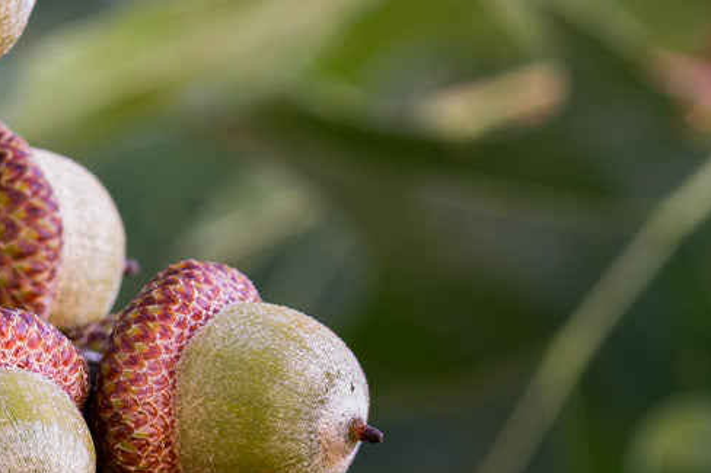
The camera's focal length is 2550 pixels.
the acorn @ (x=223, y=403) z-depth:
147 millimeters
